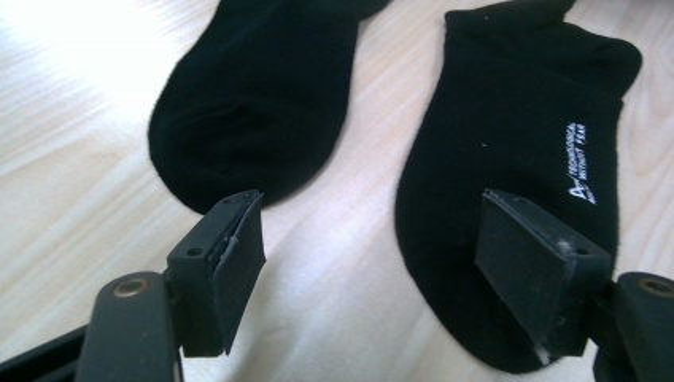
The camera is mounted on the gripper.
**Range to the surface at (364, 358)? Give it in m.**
roughly 0.106 metres

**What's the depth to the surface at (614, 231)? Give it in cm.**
roughly 13.1 centimetres

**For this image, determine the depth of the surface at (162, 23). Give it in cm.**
roughly 18.3 centimetres

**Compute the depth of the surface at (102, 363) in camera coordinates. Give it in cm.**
roughly 4.7 centimetres

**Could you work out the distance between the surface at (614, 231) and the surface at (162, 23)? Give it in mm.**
roughly 231 millimetres

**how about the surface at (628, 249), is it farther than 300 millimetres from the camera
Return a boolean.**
false

